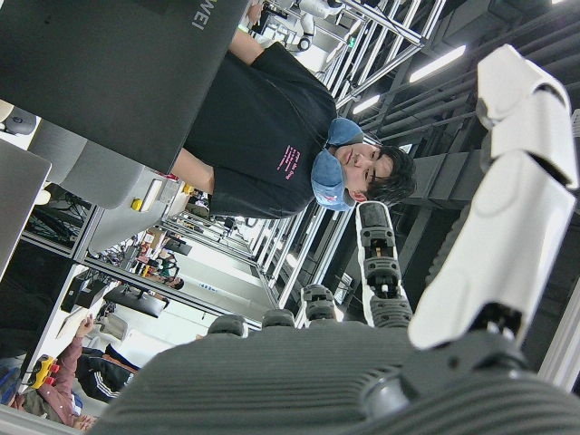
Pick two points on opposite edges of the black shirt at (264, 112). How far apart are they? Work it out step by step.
Actual span ≈ 47.0 cm
Edges: (236, 215), (283, 47)
Span in the image = √((283 - 236)² + (215 - 47)²) = 174 px
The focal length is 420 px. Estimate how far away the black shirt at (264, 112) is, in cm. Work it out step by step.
Depth = focal length × actual span / span in the image = 420 × 47.0 / 174 = 113.4 cm
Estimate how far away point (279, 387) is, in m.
0.08
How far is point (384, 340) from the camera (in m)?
0.09
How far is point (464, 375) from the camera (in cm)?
6.5
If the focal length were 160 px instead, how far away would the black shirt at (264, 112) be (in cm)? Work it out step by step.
Depth = focal length × actual span / span in the image = 160 × 47.0 / 174 = 43.2 cm
